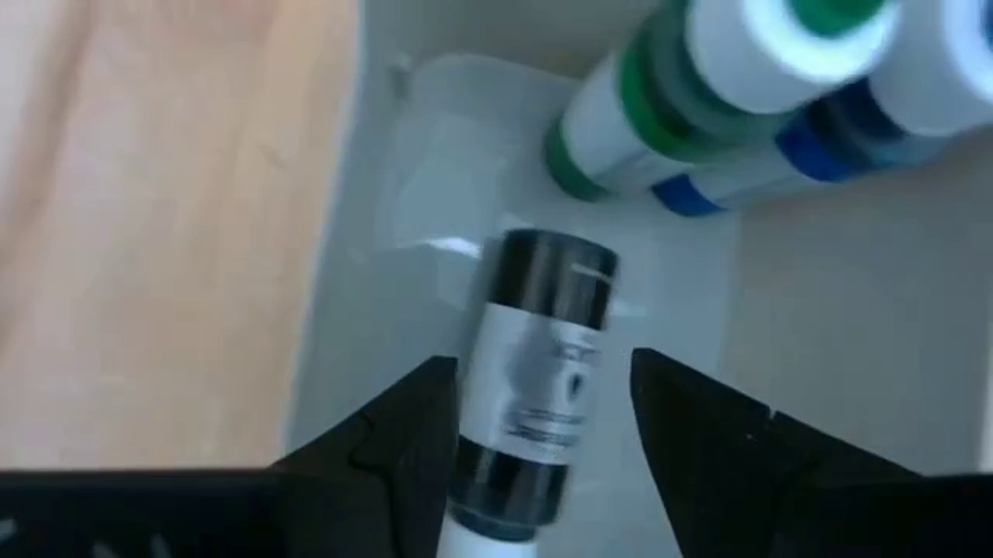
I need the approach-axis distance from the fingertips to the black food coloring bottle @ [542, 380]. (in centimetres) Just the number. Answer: 1
